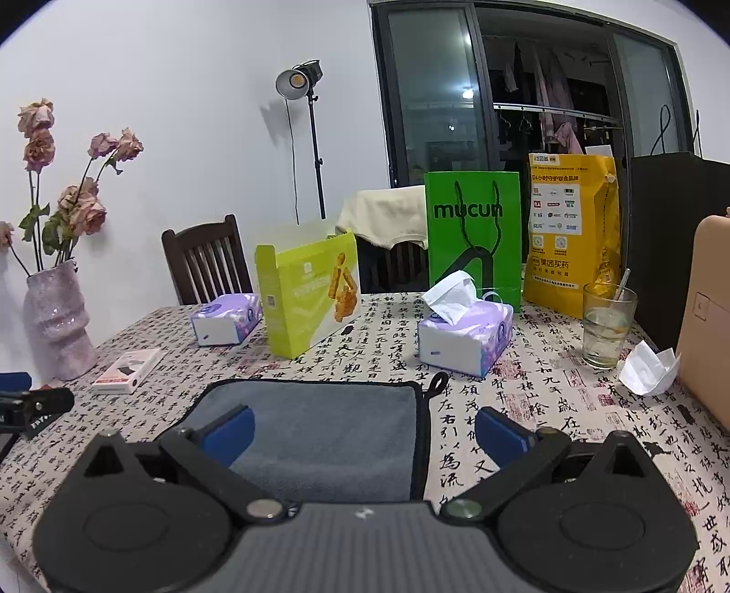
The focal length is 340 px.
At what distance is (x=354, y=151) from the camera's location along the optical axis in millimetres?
1787

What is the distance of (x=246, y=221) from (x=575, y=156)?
1362mm

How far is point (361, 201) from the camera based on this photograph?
4.566ft

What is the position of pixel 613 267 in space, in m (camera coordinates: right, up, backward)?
(0.480, 0.119, -0.526)

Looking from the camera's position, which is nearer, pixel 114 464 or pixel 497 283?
pixel 114 464

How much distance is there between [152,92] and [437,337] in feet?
3.869

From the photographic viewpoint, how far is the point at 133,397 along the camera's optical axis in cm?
44.7

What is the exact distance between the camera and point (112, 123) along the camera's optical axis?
63.3 cm

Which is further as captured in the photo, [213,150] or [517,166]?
[517,166]

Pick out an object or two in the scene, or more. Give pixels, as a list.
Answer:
- glass [607, 330]

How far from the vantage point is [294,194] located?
74.02 inches

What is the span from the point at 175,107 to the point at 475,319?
1229 millimetres

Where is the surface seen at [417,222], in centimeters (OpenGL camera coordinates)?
(21.4, 45.0, -138.5)

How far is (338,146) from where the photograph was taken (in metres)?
1.760

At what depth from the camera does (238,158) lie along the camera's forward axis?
1347mm

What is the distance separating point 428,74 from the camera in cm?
165.0

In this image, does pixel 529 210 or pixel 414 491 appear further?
pixel 529 210

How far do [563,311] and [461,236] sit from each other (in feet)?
0.820
